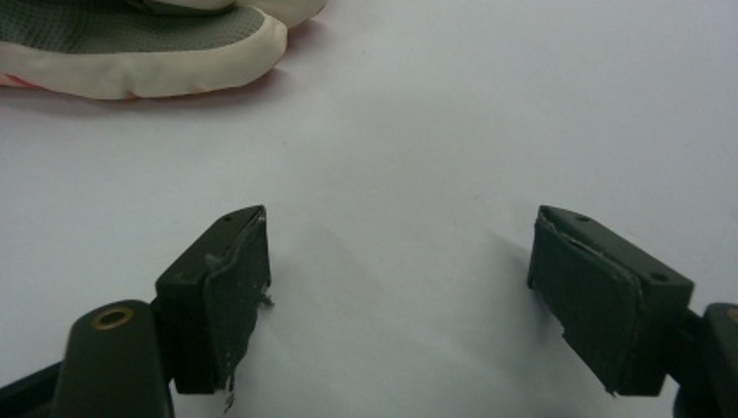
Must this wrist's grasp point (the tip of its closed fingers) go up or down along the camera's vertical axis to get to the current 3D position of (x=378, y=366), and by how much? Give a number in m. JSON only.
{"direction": "down", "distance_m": 0.036}

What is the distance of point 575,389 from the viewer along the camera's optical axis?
9.5 centimetres

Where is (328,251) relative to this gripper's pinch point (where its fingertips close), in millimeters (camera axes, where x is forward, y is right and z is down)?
(4, -21, 7)

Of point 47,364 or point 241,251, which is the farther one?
point 47,364

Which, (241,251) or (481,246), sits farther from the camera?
(481,246)

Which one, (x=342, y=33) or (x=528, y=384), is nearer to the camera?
(x=528, y=384)

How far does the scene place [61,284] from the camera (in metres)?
0.110

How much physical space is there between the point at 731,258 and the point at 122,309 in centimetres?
15.9

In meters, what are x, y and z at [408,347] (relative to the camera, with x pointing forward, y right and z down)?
(0.103, 0.011, 0.038)

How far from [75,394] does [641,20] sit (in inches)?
8.77

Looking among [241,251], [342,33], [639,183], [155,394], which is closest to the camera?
[155,394]

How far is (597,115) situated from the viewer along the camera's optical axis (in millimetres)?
140

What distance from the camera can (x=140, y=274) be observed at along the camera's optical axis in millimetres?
112

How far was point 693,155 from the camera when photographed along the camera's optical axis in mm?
131

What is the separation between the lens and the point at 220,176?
0.128m

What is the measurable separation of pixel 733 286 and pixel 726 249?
0.012m

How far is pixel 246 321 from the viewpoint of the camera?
0.077 meters

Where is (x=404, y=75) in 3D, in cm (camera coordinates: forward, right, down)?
(15.0, 1.4, -5.3)

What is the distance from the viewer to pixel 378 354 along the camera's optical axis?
102mm

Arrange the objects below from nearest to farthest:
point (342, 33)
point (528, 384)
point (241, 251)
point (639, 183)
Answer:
point (241, 251), point (528, 384), point (639, 183), point (342, 33)

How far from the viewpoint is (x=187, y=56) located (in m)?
0.124

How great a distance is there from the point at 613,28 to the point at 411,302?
0.150 metres

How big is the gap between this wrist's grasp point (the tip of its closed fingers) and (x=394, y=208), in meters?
0.013

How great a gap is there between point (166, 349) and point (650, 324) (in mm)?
79

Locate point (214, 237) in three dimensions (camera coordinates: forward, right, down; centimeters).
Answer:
(7.6, -3.1, 0.6)

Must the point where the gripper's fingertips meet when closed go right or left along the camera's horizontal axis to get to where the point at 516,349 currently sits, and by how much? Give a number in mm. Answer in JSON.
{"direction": "right", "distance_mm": 32}

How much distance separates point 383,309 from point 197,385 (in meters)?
0.055
